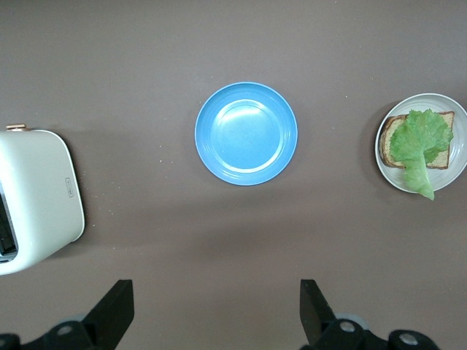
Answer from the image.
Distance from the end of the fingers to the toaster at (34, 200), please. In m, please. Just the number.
0.413
